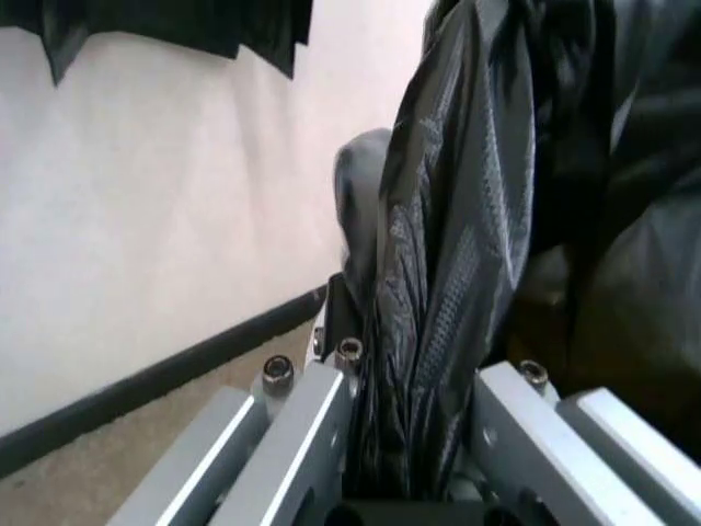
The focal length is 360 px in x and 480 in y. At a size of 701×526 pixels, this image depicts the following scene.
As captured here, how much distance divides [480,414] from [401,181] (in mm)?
47

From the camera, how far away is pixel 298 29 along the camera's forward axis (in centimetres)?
32.0

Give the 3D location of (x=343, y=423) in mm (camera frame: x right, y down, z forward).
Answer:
(-1, 29, 85)

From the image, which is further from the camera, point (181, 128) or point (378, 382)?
point (181, 128)

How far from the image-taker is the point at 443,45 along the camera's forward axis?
0.311 feet

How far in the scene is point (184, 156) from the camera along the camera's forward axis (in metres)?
0.418

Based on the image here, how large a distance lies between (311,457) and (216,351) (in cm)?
56.7

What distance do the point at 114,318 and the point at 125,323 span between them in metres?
0.017

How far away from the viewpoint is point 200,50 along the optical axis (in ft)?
1.227

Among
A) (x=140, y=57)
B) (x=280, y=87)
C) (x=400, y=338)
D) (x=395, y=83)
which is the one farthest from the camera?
(x=395, y=83)

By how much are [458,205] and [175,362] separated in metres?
0.561

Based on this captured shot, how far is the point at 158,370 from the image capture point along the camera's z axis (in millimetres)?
534

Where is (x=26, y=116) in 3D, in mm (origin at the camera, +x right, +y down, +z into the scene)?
(-287, -99, 313)

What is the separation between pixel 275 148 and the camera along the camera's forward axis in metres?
0.488

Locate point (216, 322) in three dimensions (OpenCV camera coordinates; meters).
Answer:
(-0.212, 0.069, 0.568)

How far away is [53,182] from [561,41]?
432 mm

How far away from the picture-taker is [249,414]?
79mm

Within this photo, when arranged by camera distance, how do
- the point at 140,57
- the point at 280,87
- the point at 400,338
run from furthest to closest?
the point at 280,87, the point at 140,57, the point at 400,338

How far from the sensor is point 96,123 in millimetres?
349

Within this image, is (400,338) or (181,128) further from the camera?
(181,128)

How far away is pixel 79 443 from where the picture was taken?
1.614ft

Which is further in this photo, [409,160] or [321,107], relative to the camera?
[321,107]

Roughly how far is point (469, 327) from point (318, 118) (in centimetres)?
46.0
